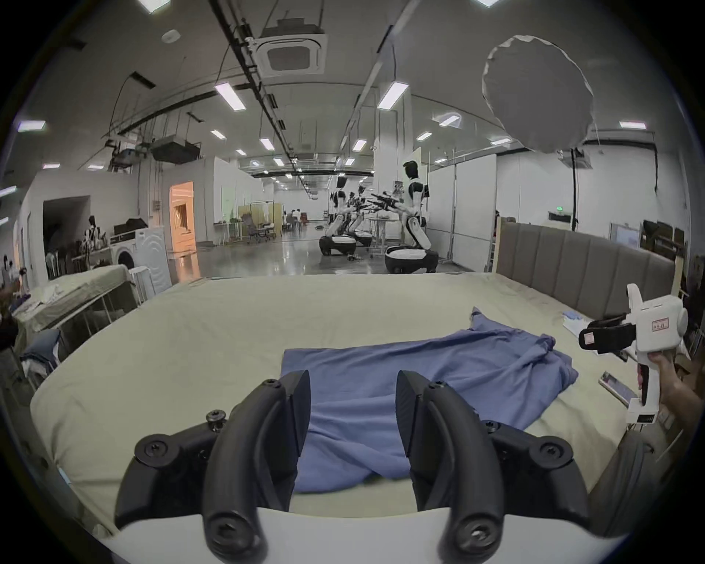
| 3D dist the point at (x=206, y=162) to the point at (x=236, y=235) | 9.4 ft |
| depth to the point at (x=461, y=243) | 10.2 ft |
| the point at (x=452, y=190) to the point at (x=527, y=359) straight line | 11.8 ft |
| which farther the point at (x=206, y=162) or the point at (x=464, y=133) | the point at (x=464, y=133) |
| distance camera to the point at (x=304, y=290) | 2.8 ft |
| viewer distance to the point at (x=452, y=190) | 10.5 ft |
